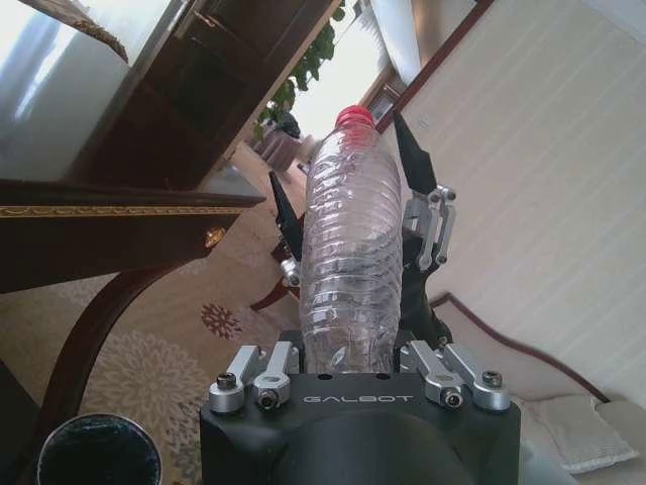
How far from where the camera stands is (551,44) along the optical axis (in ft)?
6.932

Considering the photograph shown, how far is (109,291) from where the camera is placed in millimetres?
715

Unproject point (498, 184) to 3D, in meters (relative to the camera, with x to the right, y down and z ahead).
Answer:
(0.991, -0.357, 2.256)

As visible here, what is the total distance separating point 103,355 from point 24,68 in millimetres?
965

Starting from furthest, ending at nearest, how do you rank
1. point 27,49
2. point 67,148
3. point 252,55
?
point 252,55
point 27,49
point 67,148

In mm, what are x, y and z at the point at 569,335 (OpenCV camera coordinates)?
(1369, 496, 2196)

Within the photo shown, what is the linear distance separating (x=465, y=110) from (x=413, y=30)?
8.778 ft

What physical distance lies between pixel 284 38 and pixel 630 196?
7.023 ft

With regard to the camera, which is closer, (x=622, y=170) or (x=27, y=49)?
(x=27, y=49)

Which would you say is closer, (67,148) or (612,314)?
(67,148)

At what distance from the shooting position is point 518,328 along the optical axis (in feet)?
7.479

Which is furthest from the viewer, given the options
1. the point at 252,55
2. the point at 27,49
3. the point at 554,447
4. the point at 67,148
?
the point at 252,55

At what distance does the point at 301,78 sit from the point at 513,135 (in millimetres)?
2015

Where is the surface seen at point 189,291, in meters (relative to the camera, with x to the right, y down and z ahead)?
(-0.595, 0.196, 1.750)

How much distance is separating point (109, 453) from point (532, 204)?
2.227 meters

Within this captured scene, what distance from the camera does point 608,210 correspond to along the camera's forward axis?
6.853 feet

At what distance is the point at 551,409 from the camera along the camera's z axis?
209.7 cm

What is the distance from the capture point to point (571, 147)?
211.9cm

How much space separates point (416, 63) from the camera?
4.884 m

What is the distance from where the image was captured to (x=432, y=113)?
7.690 feet

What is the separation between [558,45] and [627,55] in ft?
1.053

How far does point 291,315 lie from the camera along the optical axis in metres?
2.185

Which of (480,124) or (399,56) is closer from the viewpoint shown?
(480,124)
